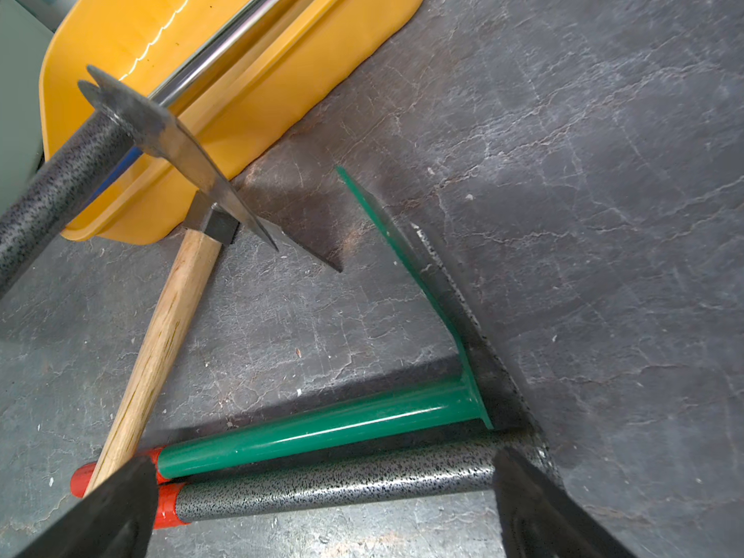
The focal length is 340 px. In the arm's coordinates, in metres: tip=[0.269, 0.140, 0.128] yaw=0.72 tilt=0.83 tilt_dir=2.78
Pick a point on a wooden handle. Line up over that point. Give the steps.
Wooden handle: pixel (158, 351)
Going straight down, the gripper lands at: (411, 434)
Gap right in the picture: about -0.179 m
Gap up in the picture: about 0.044 m
Picture right, in the arm's axes = (cos(yaw), sin(yaw)) = (cos(0.72), sin(0.72)) = (0.752, 0.659)
Picture up, in the arm's axes = (-sin(yaw), cos(yaw)) = (-0.659, 0.752)
Move = gap right * picture right + gap up * picture up = -0.179 * (0.752, 0.659) + 0.044 * (-0.659, 0.752) = (-0.164, -0.085) m
Target = tip + move = (0.269, 0.140) + (-0.164, -0.085) = (0.105, 0.055) m
Distance to move = sqrt((-0.164)^2 + (-0.085)^2) = 0.185 m
Already lined up (within 0.02 m)? 0.185 >= 0.02, so no
